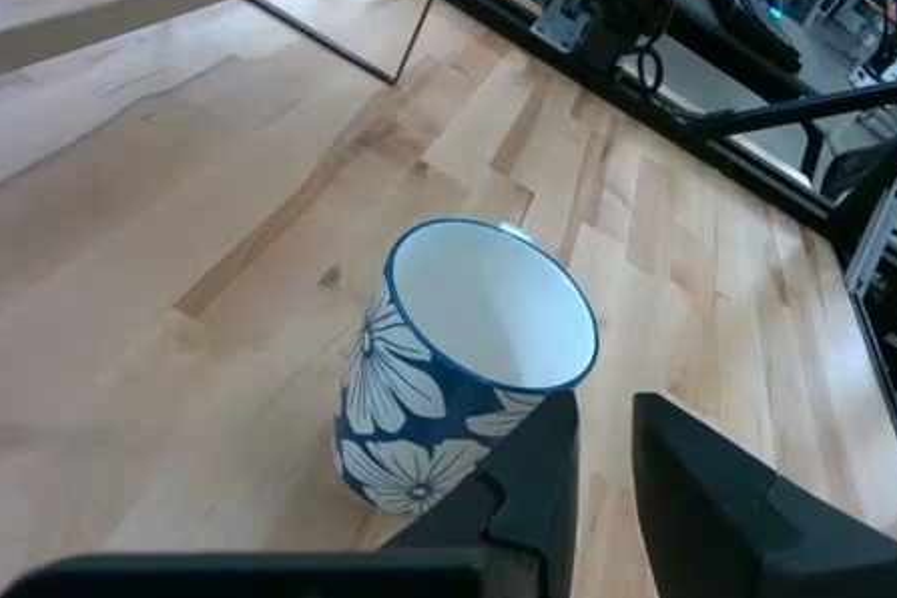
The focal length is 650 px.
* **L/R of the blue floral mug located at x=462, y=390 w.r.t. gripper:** Left.
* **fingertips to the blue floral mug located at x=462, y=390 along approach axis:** 3.7in.
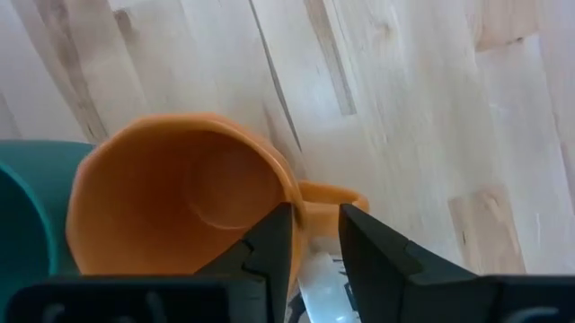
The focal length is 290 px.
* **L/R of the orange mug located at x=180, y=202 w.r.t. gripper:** Left.
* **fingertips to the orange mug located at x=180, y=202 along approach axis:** 2.6in.
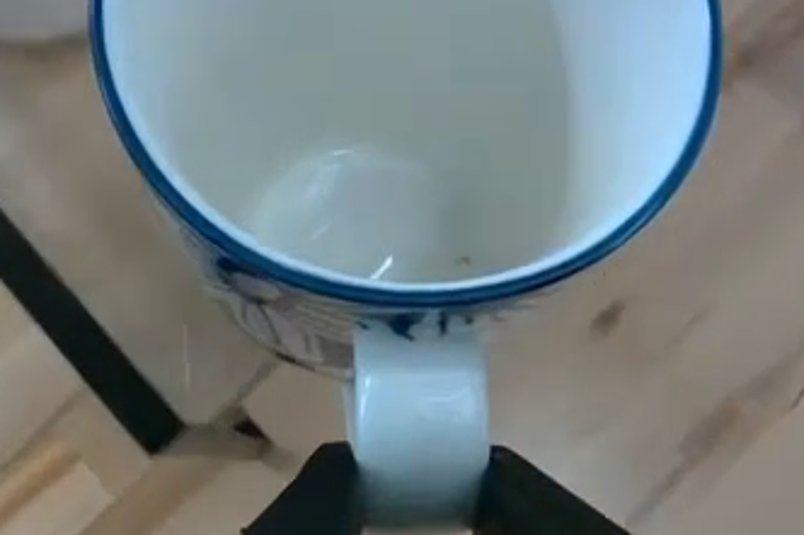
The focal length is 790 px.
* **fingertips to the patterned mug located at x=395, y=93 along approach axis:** 2.3in.
